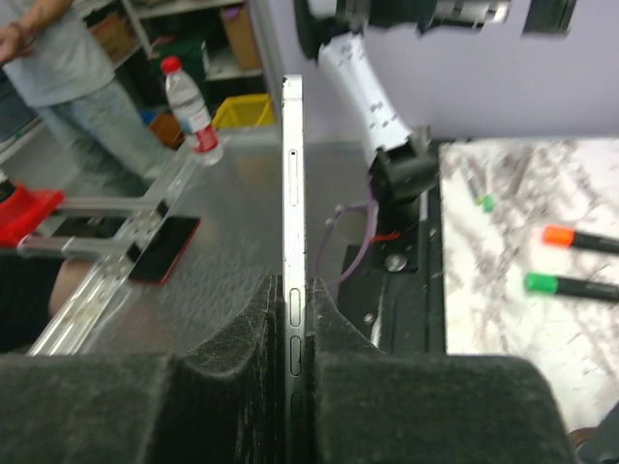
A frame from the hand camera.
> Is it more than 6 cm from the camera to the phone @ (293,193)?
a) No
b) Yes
b
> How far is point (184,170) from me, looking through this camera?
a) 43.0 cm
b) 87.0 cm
b
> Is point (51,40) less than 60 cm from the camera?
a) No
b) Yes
a
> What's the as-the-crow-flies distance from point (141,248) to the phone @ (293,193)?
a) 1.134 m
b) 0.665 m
b
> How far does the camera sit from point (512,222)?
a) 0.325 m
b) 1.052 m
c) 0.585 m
c
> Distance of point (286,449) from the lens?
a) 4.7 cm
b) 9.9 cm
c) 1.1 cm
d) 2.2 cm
b
